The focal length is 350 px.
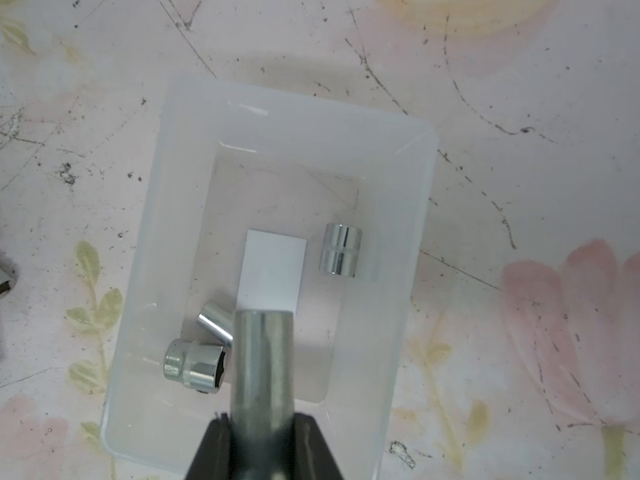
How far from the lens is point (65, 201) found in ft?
0.62

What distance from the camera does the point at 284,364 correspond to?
0.09 m

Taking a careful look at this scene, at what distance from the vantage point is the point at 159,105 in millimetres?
198

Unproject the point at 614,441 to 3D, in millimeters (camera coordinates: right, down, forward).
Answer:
(163, 107, 233)

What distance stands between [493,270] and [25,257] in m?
0.28

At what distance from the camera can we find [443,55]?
22.5cm

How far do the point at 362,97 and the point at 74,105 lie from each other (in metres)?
0.18

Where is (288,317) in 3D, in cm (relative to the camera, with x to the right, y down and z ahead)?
(-0.9, 1.9, 9.3)

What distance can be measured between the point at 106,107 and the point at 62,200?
2.34 inches

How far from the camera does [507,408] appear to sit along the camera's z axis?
0.736ft

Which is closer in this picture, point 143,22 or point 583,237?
point 143,22

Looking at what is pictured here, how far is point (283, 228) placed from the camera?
20.7cm

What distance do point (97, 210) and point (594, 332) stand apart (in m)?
0.30

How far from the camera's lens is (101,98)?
0.19m

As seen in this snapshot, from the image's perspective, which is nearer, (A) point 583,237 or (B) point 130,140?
(B) point 130,140

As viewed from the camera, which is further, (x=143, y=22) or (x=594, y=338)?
(x=594, y=338)

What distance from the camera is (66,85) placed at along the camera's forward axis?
0.621 feet

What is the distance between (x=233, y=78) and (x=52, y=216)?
13.6 cm

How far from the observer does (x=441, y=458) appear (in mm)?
218

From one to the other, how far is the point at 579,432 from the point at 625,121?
170 mm

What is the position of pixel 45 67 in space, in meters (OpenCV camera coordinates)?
(-0.169, -0.100, 0.188)
